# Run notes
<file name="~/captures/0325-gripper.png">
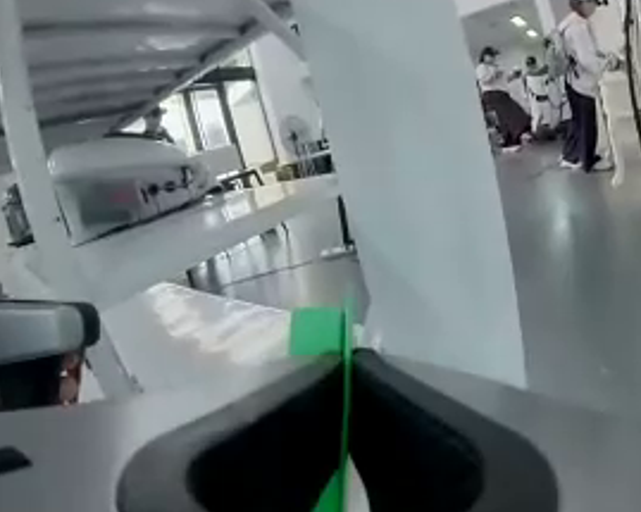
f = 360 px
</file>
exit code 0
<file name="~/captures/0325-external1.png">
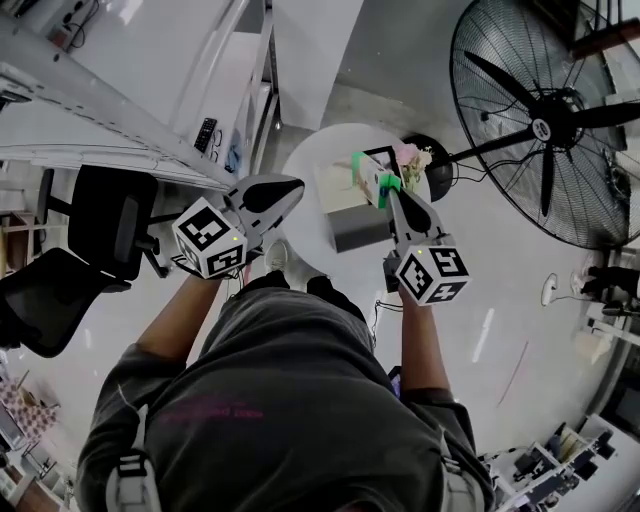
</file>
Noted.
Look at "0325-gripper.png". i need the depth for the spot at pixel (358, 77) 511 mm
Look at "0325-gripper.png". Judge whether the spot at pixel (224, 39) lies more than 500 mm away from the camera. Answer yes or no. Yes
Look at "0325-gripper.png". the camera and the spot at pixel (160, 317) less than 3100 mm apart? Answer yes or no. Yes
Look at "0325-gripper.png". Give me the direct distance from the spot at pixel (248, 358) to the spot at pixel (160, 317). 591 mm
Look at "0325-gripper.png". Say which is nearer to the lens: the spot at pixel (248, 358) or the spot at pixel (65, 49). The spot at pixel (65, 49)
